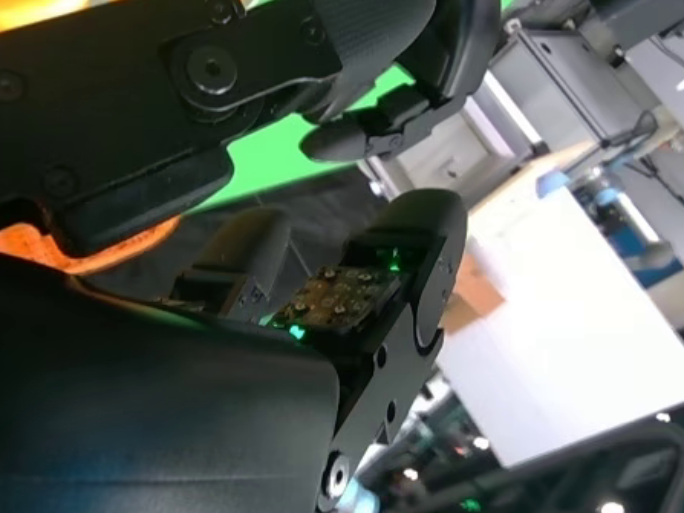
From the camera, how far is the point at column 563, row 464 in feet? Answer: approximately 11.2 feet
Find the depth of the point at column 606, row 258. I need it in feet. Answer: approximately 5.8 feet
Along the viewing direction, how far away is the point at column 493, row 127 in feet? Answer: approximately 5.6 feet
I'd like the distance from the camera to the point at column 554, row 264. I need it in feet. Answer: approximately 6.0 feet
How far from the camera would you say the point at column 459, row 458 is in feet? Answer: approximately 14.0 feet
